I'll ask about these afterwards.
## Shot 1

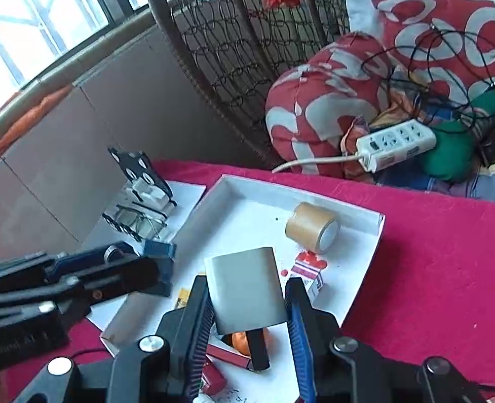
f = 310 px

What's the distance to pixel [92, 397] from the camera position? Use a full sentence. The z-distance from the camera to pixel [92, 397] is 6.1 centimeters.
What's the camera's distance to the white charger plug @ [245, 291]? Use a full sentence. The white charger plug @ [245, 291] sits 10.2 centimeters from the camera.
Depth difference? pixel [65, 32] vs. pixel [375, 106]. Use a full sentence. From the camera, pixel [65, 32] is more distant than pixel [375, 106] by 10.6 centimeters.
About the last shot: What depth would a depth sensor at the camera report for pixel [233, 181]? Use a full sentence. The distance from the camera to pixel [233, 181] is 47.1 centimeters.
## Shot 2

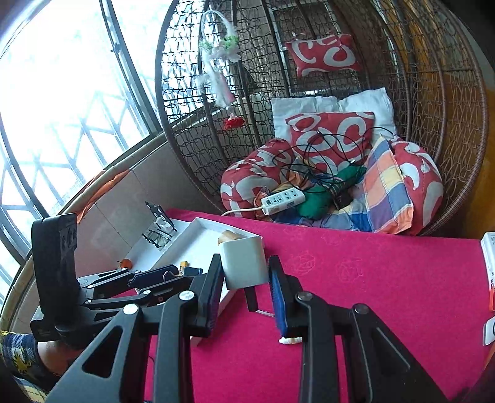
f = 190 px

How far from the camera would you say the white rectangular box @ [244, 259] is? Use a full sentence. The photo places the white rectangular box @ [244, 259] at a depth of 10.2 centimeters.
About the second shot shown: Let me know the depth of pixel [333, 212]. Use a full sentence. From where the picture was taken, pixel [333, 212] is about 52.9 centimeters away.
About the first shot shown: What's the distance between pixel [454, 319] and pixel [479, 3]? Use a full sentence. Pixel [454, 319] and pixel [479, 3] are 68.6 centimeters apart.
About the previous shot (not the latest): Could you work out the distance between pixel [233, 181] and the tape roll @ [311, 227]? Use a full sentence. As the crow flies, pixel [233, 181] to the tape roll @ [311, 227] is 16.3 centimeters.
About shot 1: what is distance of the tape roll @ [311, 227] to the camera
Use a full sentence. Seen from the camera, the tape roll @ [311, 227] lies at a depth of 35.2 centimeters.
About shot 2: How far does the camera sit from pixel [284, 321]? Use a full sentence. Looking through the camera, pixel [284, 321] is about 6.6 centimeters away.
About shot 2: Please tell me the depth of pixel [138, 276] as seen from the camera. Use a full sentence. As far as I can tell, pixel [138, 276] is 17.7 centimeters from the camera.
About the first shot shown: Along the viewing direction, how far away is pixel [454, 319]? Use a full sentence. The scene depth at pixel [454, 319] is 26.0 centimeters.
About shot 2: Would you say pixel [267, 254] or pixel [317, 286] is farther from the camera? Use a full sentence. Between pixel [267, 254] and pixel [317, 286], the object deeper in the scene is pixel [267, 254].
